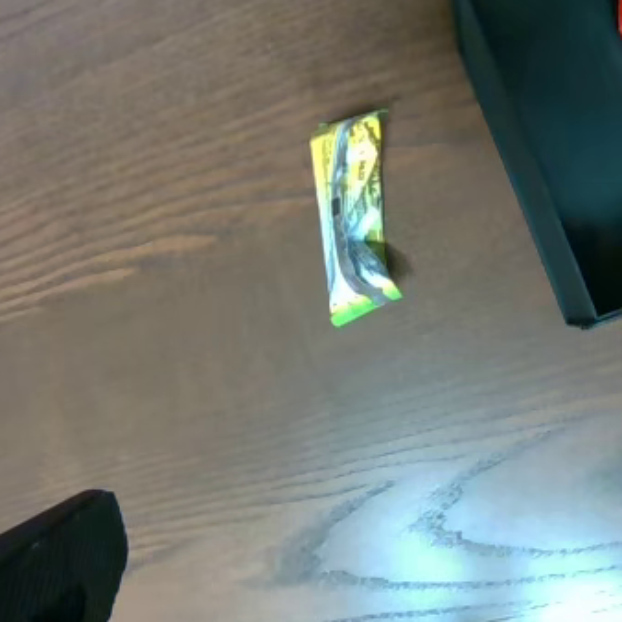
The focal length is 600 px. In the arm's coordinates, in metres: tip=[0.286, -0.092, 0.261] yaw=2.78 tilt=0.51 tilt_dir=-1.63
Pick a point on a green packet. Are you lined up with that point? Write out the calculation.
Green packet: at (345, 140)
Spot straight below the gripper: (461, 381)
Error right in the image ≈ -0.066 m
Error up in the image ≈ 0.139 m
Image right, in the arm's axes = (cos(yaw), sin(yaw)) = (cos(2.78), sin(2.78)) = (-0.935, 0.354)
Image up, in the arm's axes = (-sin(yaw), cos(yaw)) = (-0.354, -0.935)
Move = error right × image right + error up × image up = -0.066 × (-0.935, 0.354) + 0.139 × (-0.354, -0.935) = (0.013, -0.153) m
New position = tip + move = (0.286, -0.092) + (0.013, -0.153) = (0.299, -0.245) m
Length of the move = √(0.013² + (-0.153)²) = 0.154 m
Lined up (within 0.02 m)? 0.154 ≥ 0.02, so no
